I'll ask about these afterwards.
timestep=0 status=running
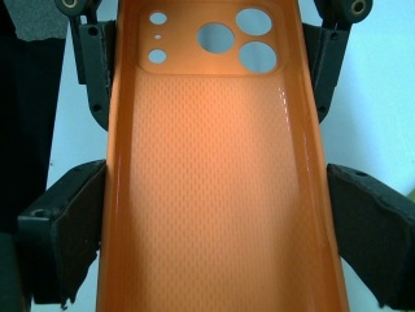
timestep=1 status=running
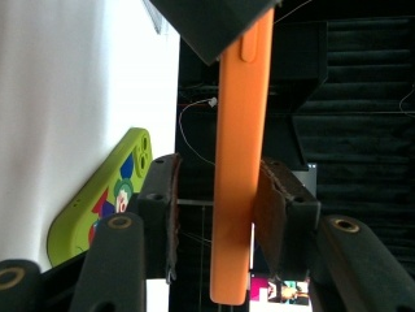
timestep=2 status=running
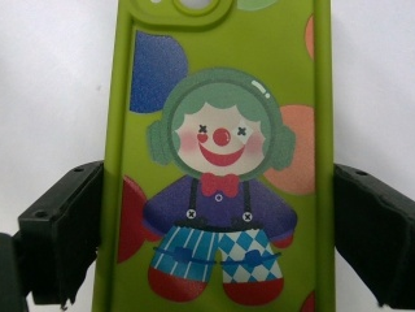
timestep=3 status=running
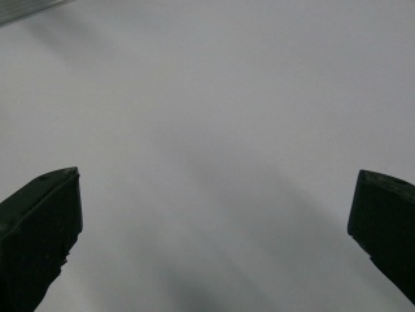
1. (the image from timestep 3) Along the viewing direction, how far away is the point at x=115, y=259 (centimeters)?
14.2 centimetres or so.
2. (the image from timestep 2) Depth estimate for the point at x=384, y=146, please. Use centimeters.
I'd say 13.2 centimetres.
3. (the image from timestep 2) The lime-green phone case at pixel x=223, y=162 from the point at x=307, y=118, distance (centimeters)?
Roughly 2.8 centimetres.
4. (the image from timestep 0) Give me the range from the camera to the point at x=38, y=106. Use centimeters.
Maybe 25.1 centimetres.
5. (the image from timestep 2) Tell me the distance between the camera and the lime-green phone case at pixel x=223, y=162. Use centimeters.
Roughly 8.1 centimetres.
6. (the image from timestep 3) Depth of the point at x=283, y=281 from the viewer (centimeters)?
I'd say 13.9 centimetres.
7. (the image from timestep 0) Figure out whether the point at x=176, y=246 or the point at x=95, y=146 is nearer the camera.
It looks like the point at x=176, y=246 is nearer.
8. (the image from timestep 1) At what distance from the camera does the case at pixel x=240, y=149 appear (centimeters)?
7.7 centimetres.
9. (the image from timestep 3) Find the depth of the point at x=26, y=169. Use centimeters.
The camera is 17.3 centimetres from the point at x=26, y=169.
